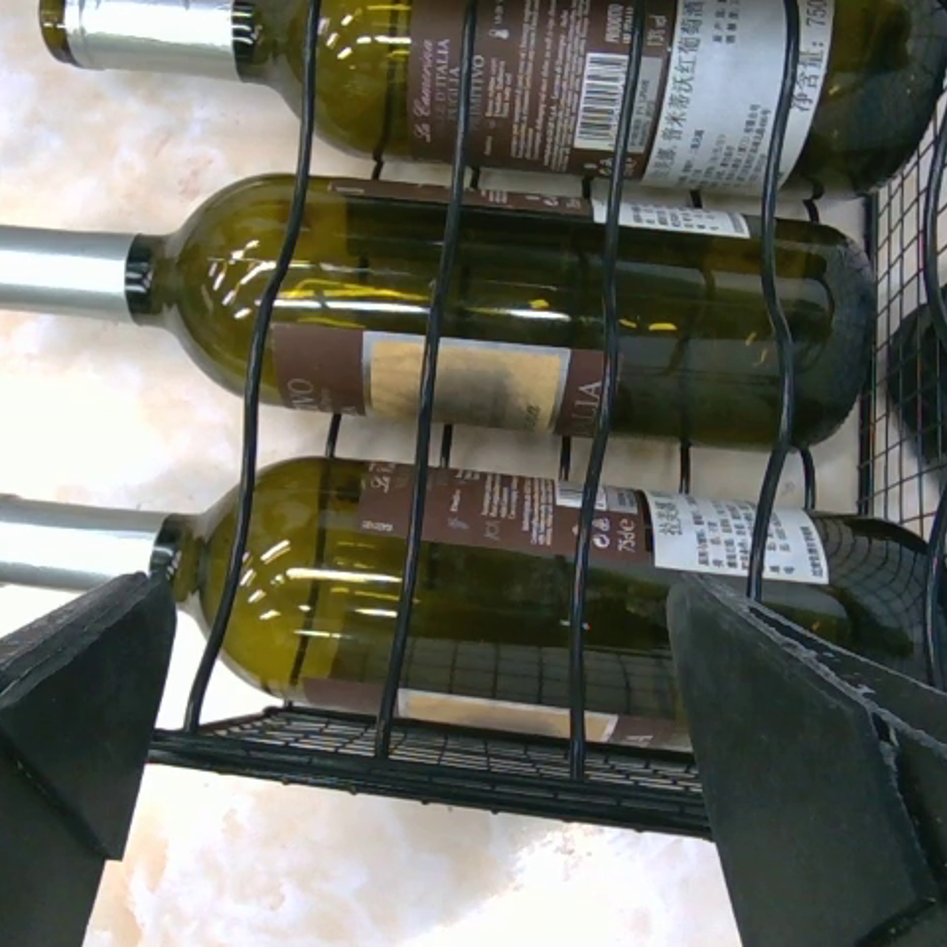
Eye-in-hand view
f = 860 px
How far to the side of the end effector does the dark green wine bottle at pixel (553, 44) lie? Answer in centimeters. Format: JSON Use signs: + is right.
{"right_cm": 4}
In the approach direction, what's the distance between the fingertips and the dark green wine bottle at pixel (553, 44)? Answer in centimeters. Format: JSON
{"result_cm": 18}
